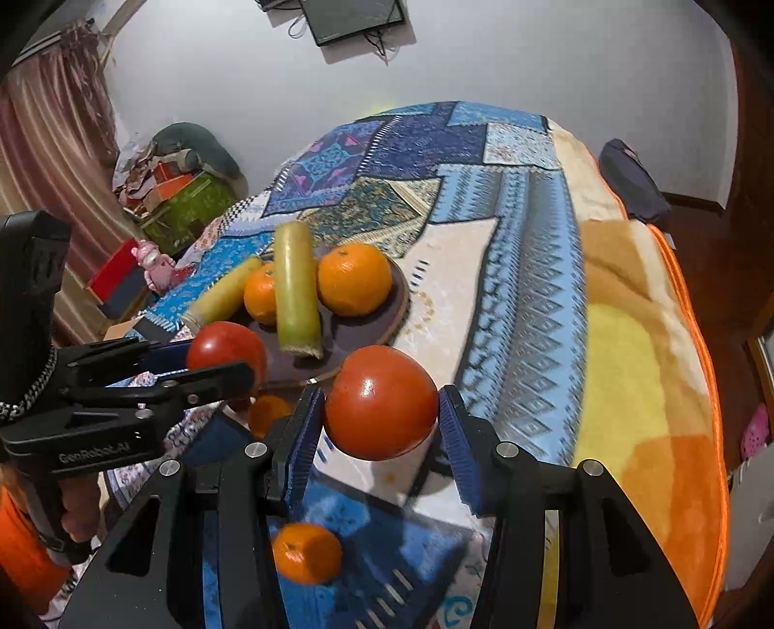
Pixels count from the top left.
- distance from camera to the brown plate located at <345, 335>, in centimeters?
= 25.1
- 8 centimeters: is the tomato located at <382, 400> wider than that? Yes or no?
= No.
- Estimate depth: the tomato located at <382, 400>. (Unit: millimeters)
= 100
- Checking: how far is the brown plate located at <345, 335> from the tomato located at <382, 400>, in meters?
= 0.155
